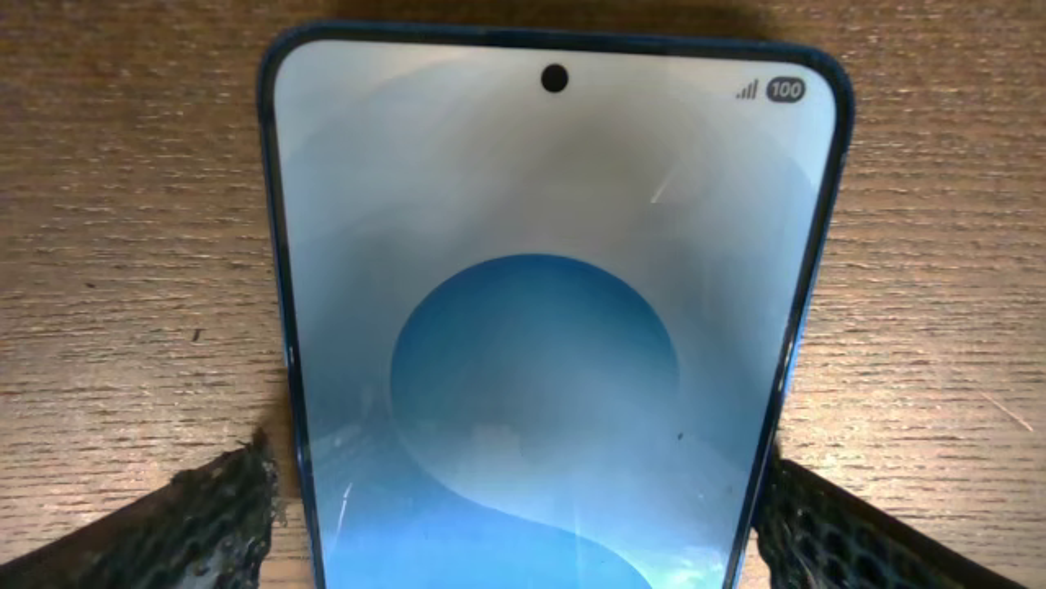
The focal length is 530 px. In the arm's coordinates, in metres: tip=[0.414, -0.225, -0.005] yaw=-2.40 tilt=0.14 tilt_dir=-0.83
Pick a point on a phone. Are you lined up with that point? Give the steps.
Phone: at (491, 360)
Where the gripper would land: (518, 483)
Offset right in the picture ≈ -0.005 m
Offset up in the picture ≈ 0.027 m
Picture right, in the arm's axes = (cos(yaw), sin(yaw)) = (cos(-2.40), sin(-2.40)) = (-0.737, -0.675)
Picture up, in the arm's axes = (-sin(yaw), cos(yaw)) = (0.675, -0.737)
Move = offset right · picture right + offset up · picture up = -0.005 · (-0.737, -0.675) + 0.027 · (0.675, -0.737) = (0.022, -0.017) m
Goal = tip + move = (0.414, -0.225) + (0.022, -0.017) = (0.436, -0.242) m
Distance to move = √(0.022² + (-0.017)²) = 0.028 m
Lined up (within 0.02 m)? 0.028 ≥ 0.02, so no
